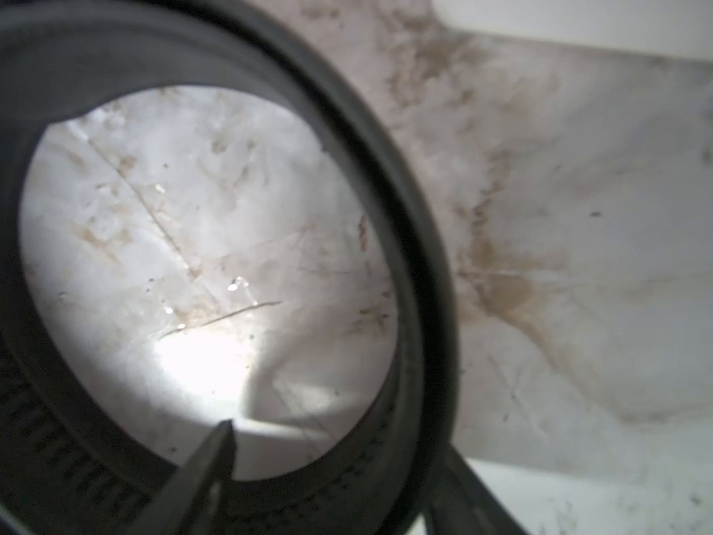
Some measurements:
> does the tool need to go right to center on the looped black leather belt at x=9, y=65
nope
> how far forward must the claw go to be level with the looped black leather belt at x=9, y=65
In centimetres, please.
About 2.4 cm.
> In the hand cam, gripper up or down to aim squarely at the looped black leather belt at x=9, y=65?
Go up.
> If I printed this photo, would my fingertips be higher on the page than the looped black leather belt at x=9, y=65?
Nope.
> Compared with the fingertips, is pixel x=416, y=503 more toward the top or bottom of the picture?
Pixel x=416, y=503 is nearer the bottom of the picture than the fingertips.
